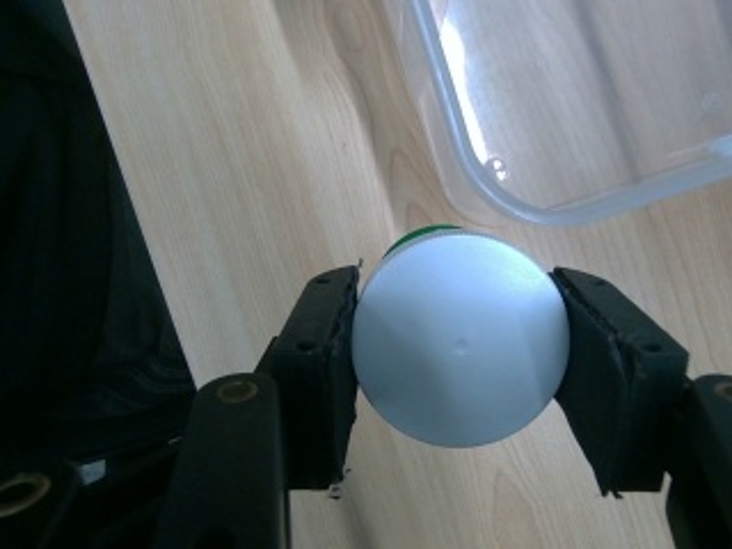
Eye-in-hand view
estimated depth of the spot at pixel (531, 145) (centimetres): 25
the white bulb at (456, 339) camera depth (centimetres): 8
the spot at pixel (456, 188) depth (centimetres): 25
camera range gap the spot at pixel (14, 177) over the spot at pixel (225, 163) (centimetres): 5
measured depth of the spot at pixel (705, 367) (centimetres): 25
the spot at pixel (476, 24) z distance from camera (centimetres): 25
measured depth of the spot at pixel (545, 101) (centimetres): 25
